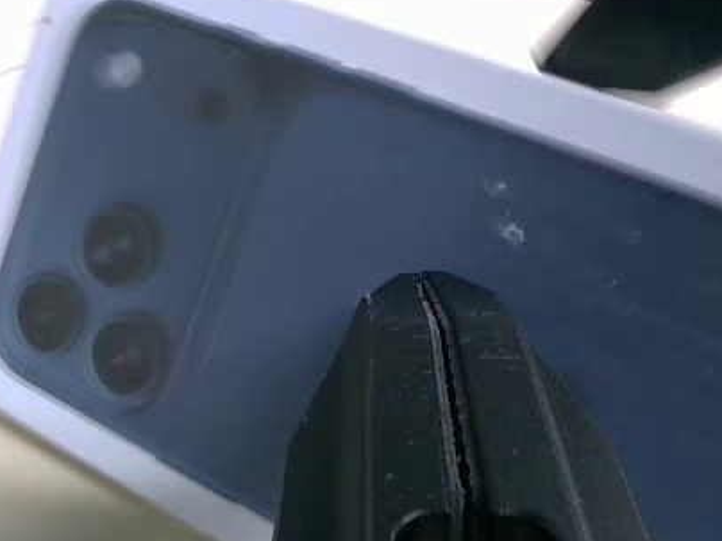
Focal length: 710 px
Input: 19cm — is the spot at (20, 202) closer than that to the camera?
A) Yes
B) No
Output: A
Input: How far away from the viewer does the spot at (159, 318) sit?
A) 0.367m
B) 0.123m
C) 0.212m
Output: B
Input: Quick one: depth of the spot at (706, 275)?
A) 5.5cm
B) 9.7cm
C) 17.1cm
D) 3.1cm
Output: B
